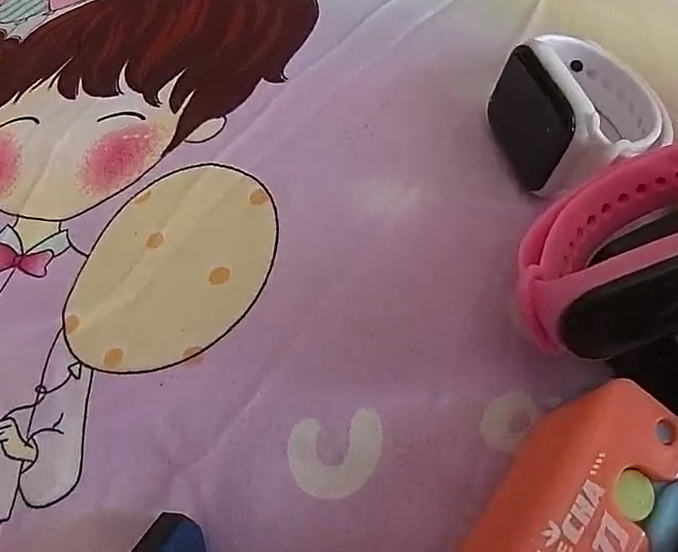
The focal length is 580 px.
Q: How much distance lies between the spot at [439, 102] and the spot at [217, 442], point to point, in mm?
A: The distance from the spot at [439, 102] to the spot at [217, 442] is 118 millimetres.
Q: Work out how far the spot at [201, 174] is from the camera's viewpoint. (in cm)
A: Relative to the camera, the spot at [201, 174] sits at a depth of 16.6 centimetres.
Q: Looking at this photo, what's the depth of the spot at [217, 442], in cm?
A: Measured from the camera, the spot at [217, 442] is 12.2 centimetres away.
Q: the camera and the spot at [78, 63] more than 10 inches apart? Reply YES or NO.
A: NO
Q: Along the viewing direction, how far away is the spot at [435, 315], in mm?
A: Measured from the camera, the spot at [435, 315] is 134 millimetres away.
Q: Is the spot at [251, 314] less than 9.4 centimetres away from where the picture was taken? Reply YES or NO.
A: NO
